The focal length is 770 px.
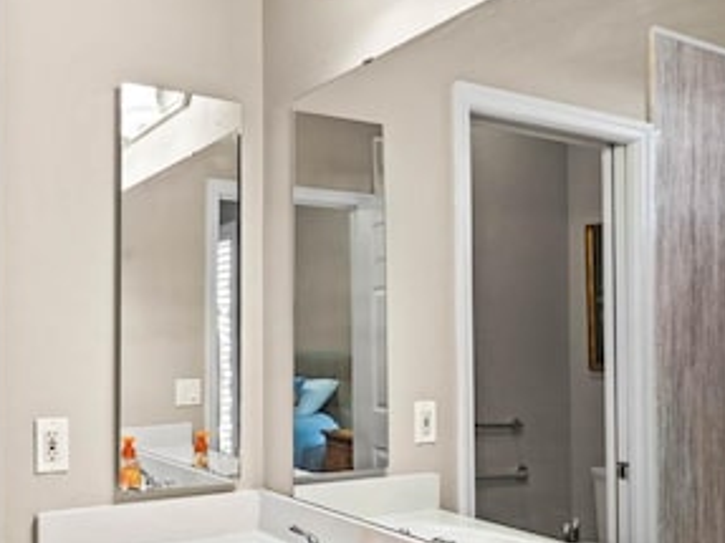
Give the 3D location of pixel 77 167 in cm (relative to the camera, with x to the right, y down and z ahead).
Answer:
(-62, -23, 164)

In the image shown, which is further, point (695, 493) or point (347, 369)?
point (347, 369)

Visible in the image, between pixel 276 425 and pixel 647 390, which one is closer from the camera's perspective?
pixel 647 390

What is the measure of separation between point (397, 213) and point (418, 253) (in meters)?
0.11

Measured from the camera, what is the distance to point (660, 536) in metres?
1.12

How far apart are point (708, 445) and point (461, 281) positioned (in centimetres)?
51

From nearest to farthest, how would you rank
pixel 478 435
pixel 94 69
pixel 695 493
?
1. pixel 695 493
2. pixel 478 435
3. pixel 94 69

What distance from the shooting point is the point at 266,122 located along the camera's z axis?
1.96m

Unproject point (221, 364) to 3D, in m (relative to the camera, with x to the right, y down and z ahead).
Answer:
(-0.34, 0.22, 1.82)

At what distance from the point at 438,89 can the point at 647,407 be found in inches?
27.1

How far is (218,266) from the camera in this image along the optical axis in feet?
6.03

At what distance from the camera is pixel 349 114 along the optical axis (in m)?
1.73

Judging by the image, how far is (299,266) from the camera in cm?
183

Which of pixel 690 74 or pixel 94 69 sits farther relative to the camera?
pixel 94 69

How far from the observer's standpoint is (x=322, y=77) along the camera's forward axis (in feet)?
5.88

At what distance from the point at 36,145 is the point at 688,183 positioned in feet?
3.93

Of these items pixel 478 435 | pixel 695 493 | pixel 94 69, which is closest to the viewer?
pixel 695 493

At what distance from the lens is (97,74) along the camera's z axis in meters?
1.69

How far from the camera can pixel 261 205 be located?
194 cm

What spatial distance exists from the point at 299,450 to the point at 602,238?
847 millimetres

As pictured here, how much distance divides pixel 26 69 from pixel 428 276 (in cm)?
94

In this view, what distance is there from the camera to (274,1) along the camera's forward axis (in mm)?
1949

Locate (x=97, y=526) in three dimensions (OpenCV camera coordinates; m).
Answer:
(-0.57, 0.55, 1.56)
